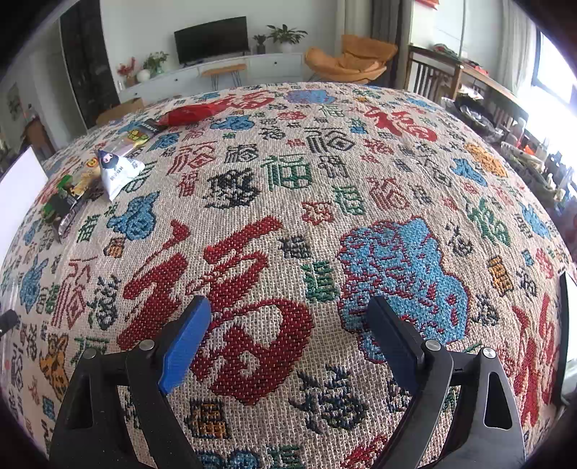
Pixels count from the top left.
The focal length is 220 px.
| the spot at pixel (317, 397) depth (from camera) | 3 inches |
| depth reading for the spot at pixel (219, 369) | 4 inches |
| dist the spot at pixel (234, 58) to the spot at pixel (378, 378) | 108 inches |
